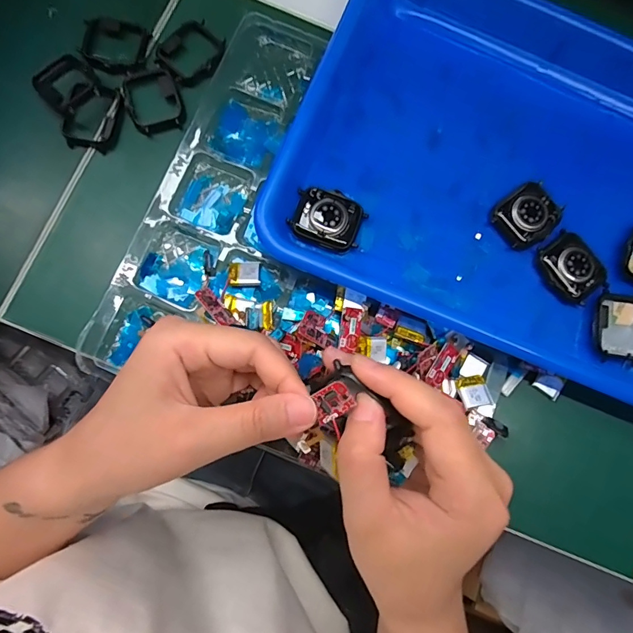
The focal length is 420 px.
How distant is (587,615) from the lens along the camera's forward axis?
2.009 feet

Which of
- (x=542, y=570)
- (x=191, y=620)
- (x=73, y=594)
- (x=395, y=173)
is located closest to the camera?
(x=73, y=594)

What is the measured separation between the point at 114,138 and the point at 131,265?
0.324 ft

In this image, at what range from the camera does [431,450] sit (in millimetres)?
165

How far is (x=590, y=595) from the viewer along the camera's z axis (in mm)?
615

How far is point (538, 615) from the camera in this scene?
614 mm

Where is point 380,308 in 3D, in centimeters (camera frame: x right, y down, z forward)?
(4.2, -0.5, 27.7)

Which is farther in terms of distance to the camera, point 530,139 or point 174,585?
point 530,139

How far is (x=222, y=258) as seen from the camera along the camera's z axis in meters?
0.28

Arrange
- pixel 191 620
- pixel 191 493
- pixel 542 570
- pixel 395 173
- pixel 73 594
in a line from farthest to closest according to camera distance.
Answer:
pixel 542 570 → pixel 191 493 → pixel 395 173 → pixel 191 620 → pixel 73 594

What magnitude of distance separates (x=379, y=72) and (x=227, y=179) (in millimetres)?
130

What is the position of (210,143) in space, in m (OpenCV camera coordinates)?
(-0.074, -0.121, 0.295)

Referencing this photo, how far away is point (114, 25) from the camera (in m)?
0.30

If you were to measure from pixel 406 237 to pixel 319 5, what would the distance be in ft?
0.68

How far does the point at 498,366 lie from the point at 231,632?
22.8cm

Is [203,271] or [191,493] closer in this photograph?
[203,271]

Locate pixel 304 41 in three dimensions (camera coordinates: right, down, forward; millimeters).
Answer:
(-9, -209, 320)

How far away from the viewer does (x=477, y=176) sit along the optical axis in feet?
0.97

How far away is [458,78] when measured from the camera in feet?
1.01

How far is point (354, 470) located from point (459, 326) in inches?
5.60

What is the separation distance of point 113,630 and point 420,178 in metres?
0.31

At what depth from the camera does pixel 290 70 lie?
1.022 ft

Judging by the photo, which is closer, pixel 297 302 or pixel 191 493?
pixel 297 302
